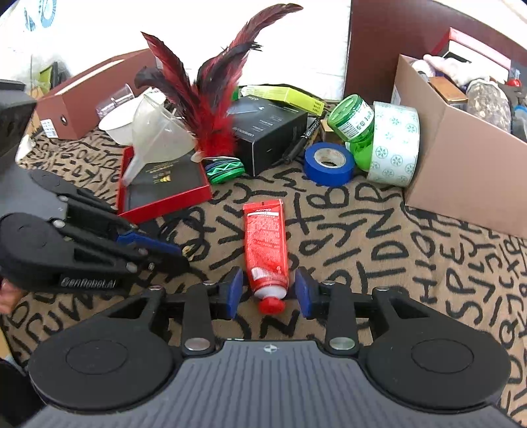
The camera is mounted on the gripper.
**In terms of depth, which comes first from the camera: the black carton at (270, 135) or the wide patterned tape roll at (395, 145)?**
wide patterned tape roll

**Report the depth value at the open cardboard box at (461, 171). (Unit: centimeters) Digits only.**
17.9

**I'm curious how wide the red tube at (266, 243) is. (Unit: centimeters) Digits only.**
3.1

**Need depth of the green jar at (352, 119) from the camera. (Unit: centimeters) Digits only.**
20.8

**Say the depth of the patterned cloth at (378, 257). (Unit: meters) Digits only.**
0.194

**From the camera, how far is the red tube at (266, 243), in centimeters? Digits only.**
18.2

